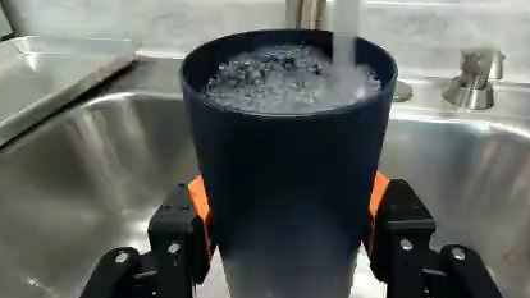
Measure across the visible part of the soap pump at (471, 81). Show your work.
True size ~ 6.6 cm
Edge pixels: (465, 108), (479, 49)
Apparent size = sqrt((479 - 465)**2 + (108 - 49)**2) = 61 px
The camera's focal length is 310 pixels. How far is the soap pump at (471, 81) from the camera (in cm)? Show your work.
Distance = focal length * true size / apparent size = 310 * 6.6 / 61 = 33.5 cm
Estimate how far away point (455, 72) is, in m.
0.418
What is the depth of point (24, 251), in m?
0.321
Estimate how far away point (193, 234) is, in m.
0.126
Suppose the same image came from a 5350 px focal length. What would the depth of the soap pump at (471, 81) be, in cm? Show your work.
Distance = focal length * true size / apparent size = 5350 * 6.6 / 61 = 578.9 cm
